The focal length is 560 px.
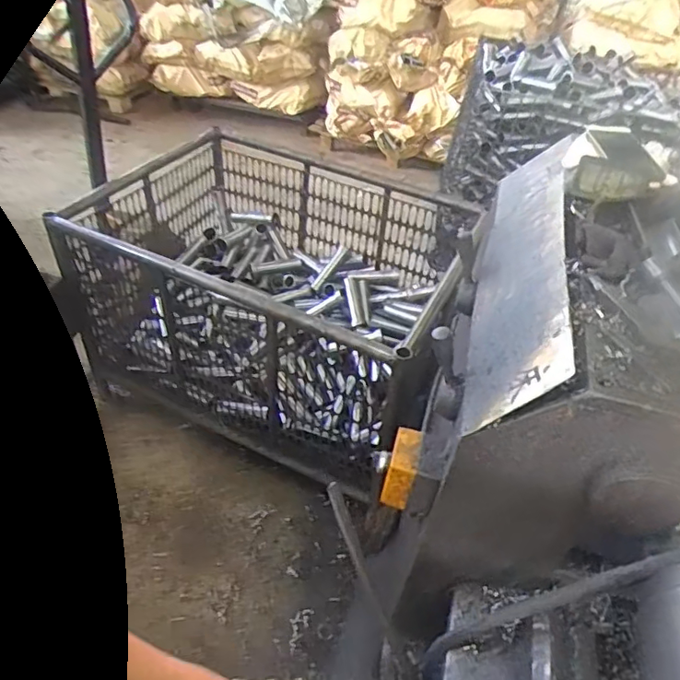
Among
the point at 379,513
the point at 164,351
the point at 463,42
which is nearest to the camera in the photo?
the point at 379,513

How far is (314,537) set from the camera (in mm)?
1563

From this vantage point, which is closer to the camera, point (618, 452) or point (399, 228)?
point (618, 452)

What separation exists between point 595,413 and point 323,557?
118.0 cm

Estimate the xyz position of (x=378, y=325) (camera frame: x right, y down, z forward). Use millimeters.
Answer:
(116, -43, 1681)

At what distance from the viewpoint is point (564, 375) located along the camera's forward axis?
0.50 metres

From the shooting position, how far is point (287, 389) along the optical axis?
155.2 cm

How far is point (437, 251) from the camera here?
5.965 ft

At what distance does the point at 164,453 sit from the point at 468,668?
4.056 ft

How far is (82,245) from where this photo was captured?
4.885 feet

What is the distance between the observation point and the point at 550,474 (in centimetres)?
57.6

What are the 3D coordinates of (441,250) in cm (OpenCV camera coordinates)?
(33.2, -29.3, 181.1)

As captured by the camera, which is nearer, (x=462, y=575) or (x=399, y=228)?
(x=462, y=575)

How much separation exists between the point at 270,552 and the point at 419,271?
3.220 feet

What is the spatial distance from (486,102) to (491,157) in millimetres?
197

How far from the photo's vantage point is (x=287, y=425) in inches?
61.11

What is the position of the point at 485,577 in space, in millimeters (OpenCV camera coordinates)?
(190, 311, 729)

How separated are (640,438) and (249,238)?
64.93 inches

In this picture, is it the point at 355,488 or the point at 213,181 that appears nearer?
the point at 355,488

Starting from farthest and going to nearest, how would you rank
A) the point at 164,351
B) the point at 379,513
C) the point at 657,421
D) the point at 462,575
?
the point at 164,351 → the point at 379,513 → the point at 462,575 → the point at 657,421

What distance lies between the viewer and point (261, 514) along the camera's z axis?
5.235 feet

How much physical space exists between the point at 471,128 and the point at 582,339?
1810 millimetres

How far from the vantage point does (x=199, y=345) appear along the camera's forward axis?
1.71 metres
